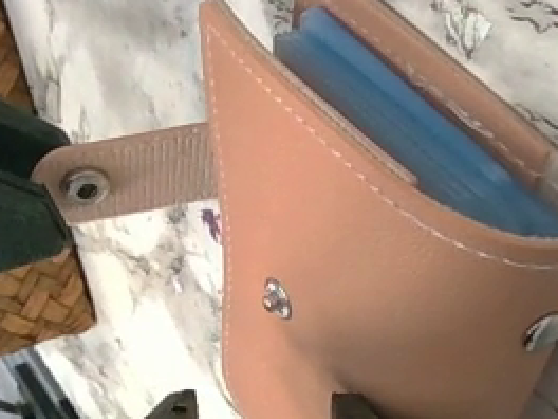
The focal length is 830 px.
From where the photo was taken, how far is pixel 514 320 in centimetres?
10.7

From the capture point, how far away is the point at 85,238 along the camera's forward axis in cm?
34.9

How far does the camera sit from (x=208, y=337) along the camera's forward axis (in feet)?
0.826

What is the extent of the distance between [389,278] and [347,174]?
0.016m

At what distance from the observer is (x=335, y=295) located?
132mm

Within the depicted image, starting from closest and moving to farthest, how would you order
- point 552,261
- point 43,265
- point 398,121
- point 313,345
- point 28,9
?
point 552,261 → point 398,121 → point 313,345 → point 28,9 → point 43,265

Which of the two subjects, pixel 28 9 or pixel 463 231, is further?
pixel 28 9

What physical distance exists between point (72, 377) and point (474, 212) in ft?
1.318

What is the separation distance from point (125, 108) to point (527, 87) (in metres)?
0.167

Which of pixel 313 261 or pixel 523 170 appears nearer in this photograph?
pixel 523 170

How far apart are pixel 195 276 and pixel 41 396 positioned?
387 millimetres

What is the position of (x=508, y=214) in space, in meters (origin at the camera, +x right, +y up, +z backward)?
(0.030, -0.001, -0.109)

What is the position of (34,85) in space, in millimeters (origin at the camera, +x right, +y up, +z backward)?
(-100, 50, -349)

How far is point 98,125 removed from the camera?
289 millimetres

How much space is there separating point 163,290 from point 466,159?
177 mm

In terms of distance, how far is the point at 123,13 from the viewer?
239 mm

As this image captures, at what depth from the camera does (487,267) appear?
0.336 feet

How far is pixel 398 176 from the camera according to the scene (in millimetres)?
111

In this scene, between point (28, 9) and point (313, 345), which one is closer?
point (313, 345)

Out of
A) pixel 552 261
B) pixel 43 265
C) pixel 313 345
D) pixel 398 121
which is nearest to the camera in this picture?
pixel 552 261

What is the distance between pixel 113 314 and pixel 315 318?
22.0 centimetres

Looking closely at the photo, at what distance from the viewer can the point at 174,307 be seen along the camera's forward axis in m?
0.273

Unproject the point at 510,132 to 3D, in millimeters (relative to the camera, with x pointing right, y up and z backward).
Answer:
(32, 10, -114)
